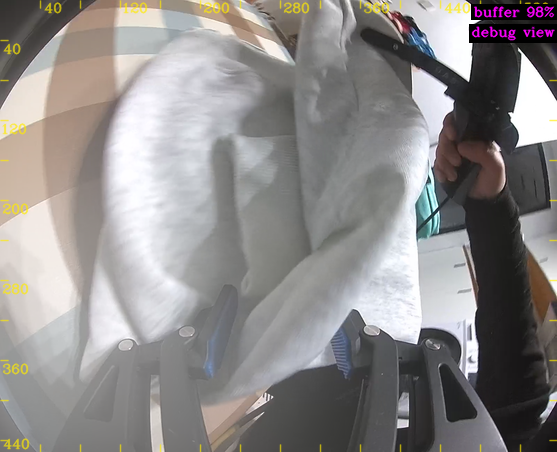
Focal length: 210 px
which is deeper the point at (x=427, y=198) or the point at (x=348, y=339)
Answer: The point at (x=427, y=198)
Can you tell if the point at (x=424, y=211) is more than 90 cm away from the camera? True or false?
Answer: False
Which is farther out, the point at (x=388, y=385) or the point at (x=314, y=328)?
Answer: The point at (x=314, y=328)
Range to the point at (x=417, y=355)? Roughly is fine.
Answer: 6 cm
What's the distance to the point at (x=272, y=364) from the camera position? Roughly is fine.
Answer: 7 cm
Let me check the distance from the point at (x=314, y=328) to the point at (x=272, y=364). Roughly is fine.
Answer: 2 cm
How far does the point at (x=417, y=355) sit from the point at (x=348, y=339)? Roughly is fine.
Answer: 3 cm
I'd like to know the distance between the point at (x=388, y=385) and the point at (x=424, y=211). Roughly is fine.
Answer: 56 cm
